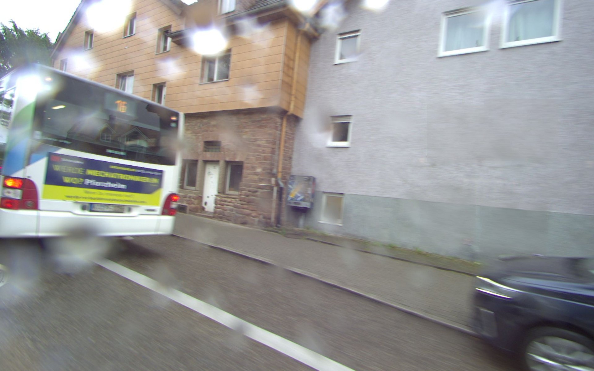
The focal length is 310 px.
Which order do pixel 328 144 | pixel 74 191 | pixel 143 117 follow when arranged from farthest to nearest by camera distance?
pixel 328 144, pixel 143 117, pixel 74 191

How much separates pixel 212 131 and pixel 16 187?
311 inches

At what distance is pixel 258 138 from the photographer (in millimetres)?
10340

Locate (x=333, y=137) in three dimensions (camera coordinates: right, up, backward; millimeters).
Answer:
(1376, 2104, -11907)

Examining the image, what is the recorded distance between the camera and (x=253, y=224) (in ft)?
33.2

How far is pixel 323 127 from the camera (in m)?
10.6

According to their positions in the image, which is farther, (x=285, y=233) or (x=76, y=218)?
(x=285, y=233)

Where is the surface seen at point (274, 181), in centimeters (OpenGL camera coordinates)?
(-79, 42, -1029)

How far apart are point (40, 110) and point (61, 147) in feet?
1.70

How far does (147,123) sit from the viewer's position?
17.3 ft

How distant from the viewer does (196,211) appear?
1169 centimetres

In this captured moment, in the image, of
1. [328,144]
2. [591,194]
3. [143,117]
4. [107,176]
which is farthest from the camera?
[328,144]

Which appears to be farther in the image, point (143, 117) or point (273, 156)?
point (273, 156)

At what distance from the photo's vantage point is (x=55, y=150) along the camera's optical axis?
4290mm

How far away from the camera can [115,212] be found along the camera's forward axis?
4.98 m

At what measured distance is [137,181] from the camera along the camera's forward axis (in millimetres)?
5207

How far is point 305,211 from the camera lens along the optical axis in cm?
1059

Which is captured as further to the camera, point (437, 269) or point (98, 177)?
point (437, 269)

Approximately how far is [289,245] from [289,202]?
2.70 metres

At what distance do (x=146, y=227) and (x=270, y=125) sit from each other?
18.9 feet

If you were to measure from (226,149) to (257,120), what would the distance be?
1641mm

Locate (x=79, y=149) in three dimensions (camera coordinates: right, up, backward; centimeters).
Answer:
(-322, 63, -450)

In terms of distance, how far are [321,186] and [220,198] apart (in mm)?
3690
